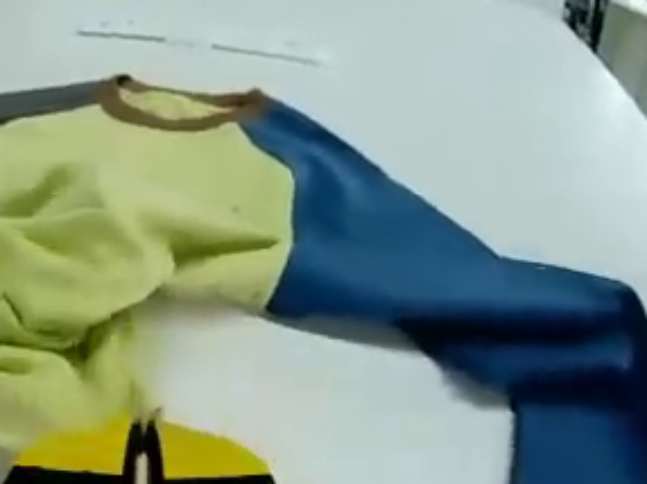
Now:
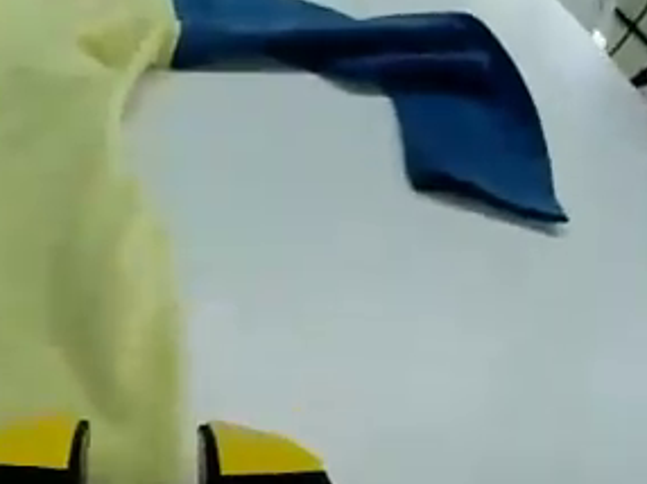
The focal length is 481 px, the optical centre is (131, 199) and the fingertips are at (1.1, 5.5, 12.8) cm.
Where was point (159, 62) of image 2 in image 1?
[254, 299]
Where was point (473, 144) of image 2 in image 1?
out of view
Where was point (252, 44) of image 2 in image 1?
[376, 306]
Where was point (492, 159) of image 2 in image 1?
out of view
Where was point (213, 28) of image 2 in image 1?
[334, 262]
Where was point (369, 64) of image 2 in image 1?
[505, 365]
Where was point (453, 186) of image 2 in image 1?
out of view
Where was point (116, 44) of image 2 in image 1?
[210, 247]
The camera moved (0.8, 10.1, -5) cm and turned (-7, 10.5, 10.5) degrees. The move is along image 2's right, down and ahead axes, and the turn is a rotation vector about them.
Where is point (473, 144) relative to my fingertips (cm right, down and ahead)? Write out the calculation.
In image 1: out of view, so can't triangulate
Estimated depth ≈ 20.0 cm
Right of the camera ≈ 17.6 cm
Down from the camera ≈ -2.8 cm
From the fingertips = (right, down, depth) − fingertips = (17.6, -2.8, 20.0) − (1.1, 5.5, 12.8) = (16.5, -8.3, 7.2) cm
Between the fingers? no
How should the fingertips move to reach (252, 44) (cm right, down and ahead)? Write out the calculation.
In image 1: (376, 306)
Lens distortion: too large to triangulate
Estimated depth ≈ 26.9 cm
Right of the camera ≈ 7.2 cm
Down from the camera ≈ -9.3 cm
From the fingertips = (right, down, depth) − fingertips = (7.2, -9.3, 26.9) − (1.1, 5.5, 12.8) = (6.1, -14.8, 14.1) cm
Between the fingers? no
